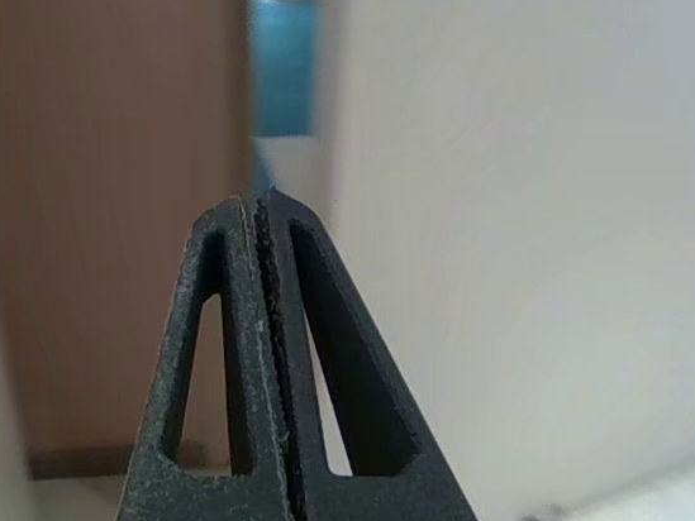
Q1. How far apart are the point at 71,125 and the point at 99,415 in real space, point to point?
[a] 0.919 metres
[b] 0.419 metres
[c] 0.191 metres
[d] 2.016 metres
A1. [b] 0.419 metres

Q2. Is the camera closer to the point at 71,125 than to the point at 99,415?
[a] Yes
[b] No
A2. [a] Yes

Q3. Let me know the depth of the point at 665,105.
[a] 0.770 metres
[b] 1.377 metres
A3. [a] 0.770 metres

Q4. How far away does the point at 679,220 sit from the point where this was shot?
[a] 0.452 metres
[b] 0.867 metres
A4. [b] 0.867 metres

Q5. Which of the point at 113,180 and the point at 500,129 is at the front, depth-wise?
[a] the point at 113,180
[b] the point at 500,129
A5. [b] the point at 500,129

